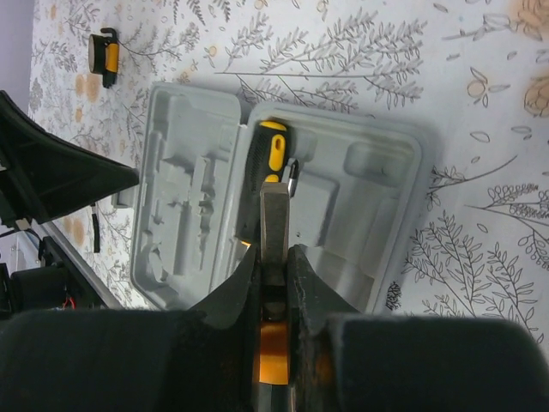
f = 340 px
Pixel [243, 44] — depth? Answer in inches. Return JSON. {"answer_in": 10.0}
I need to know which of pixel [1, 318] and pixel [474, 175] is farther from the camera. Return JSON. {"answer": "pixel [1, 318]"}
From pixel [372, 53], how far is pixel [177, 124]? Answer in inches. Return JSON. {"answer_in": 7.4}
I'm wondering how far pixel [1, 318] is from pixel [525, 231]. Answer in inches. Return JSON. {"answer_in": 21.1}
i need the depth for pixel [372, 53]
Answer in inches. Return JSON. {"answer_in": 7.6}
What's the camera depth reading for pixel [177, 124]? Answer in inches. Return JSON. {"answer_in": 12.2}
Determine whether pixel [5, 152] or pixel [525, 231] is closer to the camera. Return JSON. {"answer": "pixel [525, 231]"}
